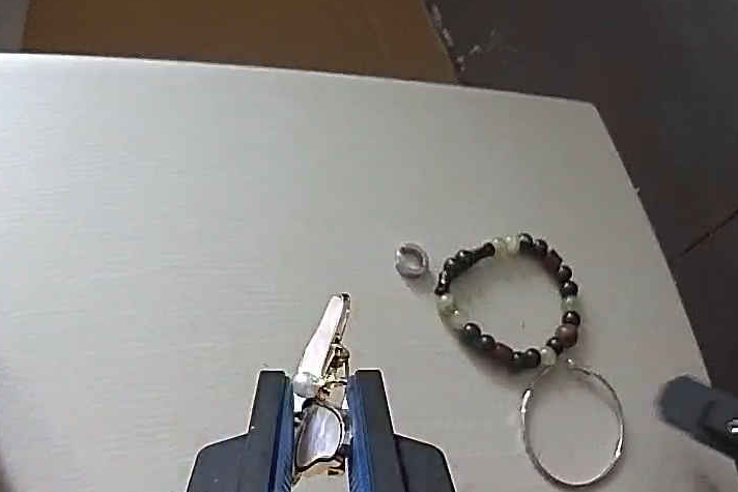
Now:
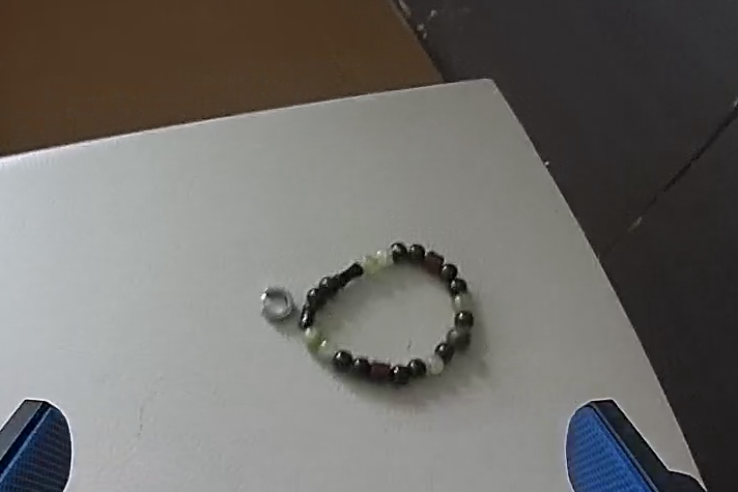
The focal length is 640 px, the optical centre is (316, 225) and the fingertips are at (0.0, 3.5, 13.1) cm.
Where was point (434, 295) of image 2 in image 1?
[547, 291]
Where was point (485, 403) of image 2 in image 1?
[586, 401]
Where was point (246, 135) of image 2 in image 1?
[368, 97]
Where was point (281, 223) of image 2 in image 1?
[397, 185]
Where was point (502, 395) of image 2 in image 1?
[604, 400]
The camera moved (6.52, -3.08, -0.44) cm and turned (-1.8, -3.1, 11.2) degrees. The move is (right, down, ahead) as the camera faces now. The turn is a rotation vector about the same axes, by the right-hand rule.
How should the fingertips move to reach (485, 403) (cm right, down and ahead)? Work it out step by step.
Match in image 1: (586, 401)
Lens distortion: too large to triangulate
Estimated depth ~ 23.4 cm
Right of the camera ~ 6.5 cm
Down from the camera ~ 6.9 cm
From the fingertips = (right, down, depth) - fingertips = (6.5, 6.9, 23.4) - (0.0, 3.5, 13.1) = (6.5, 3.4, 10.3) cm
Between the fingers? no
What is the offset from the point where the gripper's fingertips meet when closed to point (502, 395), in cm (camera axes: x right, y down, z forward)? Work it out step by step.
Match in image 1: (604, 400)
Lens distortion: too large to triangulate
Estimated depth ~ 23.7 cm
Right of the camera ~ 7.3 cm
Down from the camera ~ 6.6 cm
From the fingertips = (right, down, depth) - fingertips = (7.3, 6.6, 23.7) - (0.0, 3.5, 13.1) = (7.3, 3.1, 10.6) cm
Between the fingers? no
